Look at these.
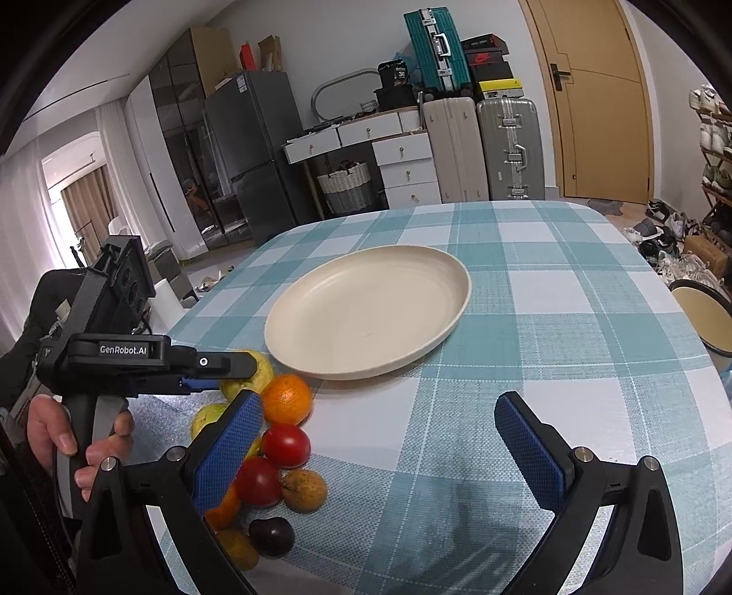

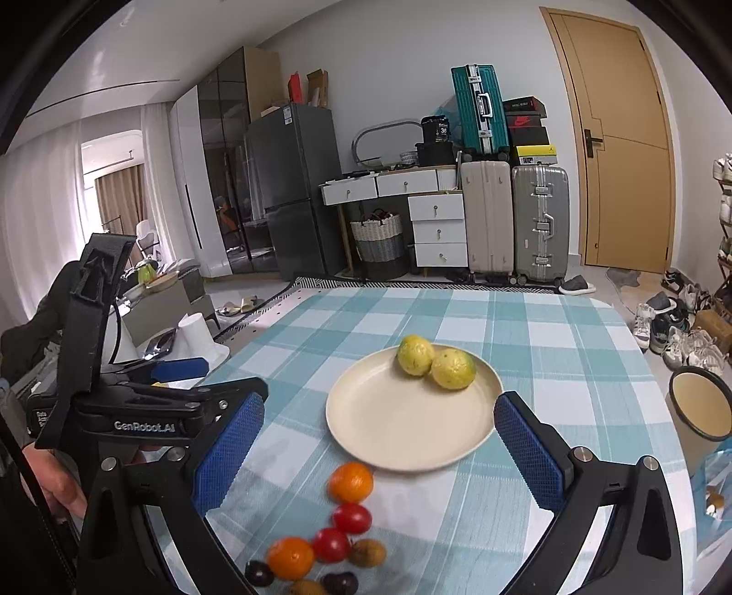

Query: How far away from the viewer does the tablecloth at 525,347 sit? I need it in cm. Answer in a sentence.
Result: Seen from the camera, the tablecloth at 525,347 lies at a depth of 39.1 cm.
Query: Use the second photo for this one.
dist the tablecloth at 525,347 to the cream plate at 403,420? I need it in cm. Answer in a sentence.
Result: A string stretched from the tablecloth at 525,347 to the cream plate at 403,420 would measure 22.8 cm.
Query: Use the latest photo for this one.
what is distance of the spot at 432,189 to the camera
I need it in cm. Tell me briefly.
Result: The camera depth at the spot at 432,189 is 171.4 cm.
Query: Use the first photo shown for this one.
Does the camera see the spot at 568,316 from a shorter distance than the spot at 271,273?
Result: yes
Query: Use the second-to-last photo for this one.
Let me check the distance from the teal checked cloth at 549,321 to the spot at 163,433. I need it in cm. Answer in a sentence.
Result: The direct distance between the teal checked cloth at 549,321 and the spot at 163,433 works out to 39.5 cm.
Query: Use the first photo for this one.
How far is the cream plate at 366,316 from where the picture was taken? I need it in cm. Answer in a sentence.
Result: From the lens, the cream plate at 366,316 is about 28.5 cm away.
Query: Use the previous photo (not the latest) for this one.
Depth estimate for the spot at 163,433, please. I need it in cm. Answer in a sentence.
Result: The camera is separated from the spot at 163,433 by 21.3 cm.
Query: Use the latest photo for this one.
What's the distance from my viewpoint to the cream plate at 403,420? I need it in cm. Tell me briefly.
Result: The cream plate at 403,420 sits 30.8 cm from the camera.
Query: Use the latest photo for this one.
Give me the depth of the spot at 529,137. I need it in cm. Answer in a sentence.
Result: The estimated depth of the spot at 529,137 from the camera is 139.2 cm.
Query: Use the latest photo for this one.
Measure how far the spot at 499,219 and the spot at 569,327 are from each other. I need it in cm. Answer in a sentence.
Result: The spot at 499,219 and the spot at 569,327 sit about 140.2 cm from each other.
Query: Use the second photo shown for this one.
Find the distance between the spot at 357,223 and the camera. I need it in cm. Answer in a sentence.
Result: Judging by eye, the spot at 357,223 is 202.5 cm from the camera.
